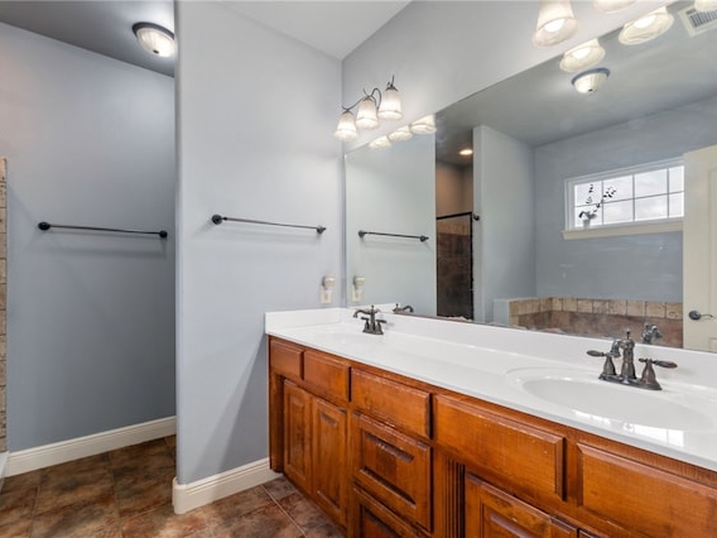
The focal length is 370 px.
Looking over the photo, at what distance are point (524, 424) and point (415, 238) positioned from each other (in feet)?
4.13

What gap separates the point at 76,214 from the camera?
2361mm

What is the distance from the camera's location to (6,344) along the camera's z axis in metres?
2.14

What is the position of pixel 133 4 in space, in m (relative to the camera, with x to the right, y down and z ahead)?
(-1.16, -1.37, 1.95)

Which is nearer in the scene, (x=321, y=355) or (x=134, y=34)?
(x=321, y=355)

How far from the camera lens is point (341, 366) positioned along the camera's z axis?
4.85 feet

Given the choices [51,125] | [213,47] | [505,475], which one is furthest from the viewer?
[51,125]

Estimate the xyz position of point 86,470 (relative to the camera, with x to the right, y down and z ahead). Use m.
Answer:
(-1.56, 1.16, 2.19)

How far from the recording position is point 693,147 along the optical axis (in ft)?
3.33

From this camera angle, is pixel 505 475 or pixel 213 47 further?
pixel 213 47

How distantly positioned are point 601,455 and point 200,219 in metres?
1.83

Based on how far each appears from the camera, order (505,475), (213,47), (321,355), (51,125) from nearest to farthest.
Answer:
(505,475), (321,355), (213,47), (51,125)

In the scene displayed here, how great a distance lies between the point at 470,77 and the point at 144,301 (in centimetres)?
243

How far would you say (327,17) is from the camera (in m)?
1.99

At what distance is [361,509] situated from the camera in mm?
1387

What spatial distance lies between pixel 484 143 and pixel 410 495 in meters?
1.39

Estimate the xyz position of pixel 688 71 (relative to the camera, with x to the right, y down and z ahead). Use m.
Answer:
(0.97, -0.58, 1.03)

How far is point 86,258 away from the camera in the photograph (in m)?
2.39

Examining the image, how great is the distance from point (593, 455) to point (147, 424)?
2.72 metres

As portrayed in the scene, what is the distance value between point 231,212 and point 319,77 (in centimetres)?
104

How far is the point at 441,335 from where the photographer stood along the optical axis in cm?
171

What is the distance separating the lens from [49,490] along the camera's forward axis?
1.99 metres
